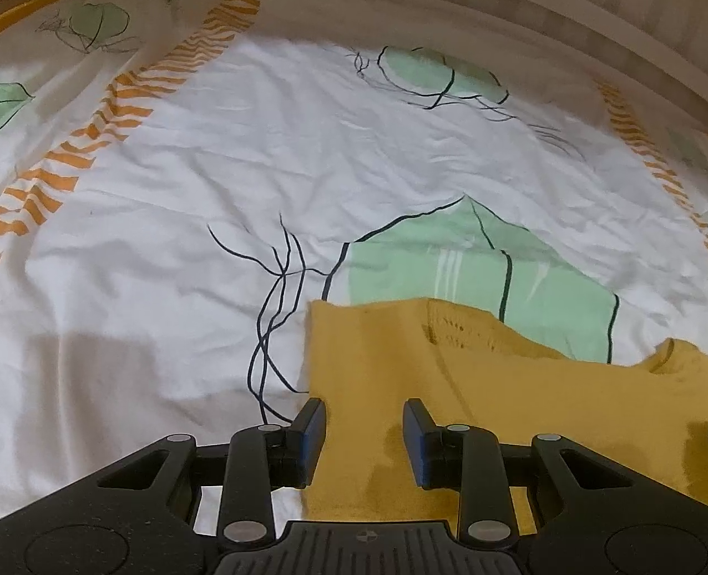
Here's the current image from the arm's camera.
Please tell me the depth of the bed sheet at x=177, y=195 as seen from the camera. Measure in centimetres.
30.0
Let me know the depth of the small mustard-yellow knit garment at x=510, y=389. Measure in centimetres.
23.5
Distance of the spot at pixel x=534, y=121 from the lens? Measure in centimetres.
52.8
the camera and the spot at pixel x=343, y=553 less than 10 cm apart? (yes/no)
yes
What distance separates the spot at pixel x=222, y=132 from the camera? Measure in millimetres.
374
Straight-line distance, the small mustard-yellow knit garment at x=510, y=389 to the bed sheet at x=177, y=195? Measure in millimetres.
279
